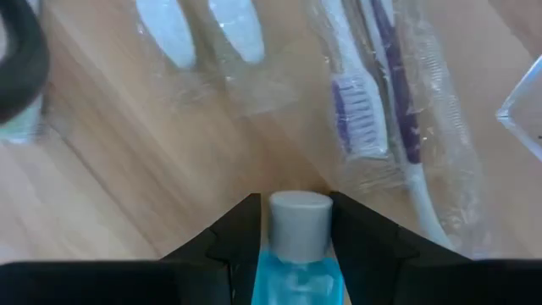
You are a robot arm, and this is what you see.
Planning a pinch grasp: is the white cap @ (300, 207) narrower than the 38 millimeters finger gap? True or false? true
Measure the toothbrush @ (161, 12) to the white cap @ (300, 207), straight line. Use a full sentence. Taking depth into account, the toothbrush @ (161, 12) and the white cap @ (300, 207) are 85 millimeters apart.
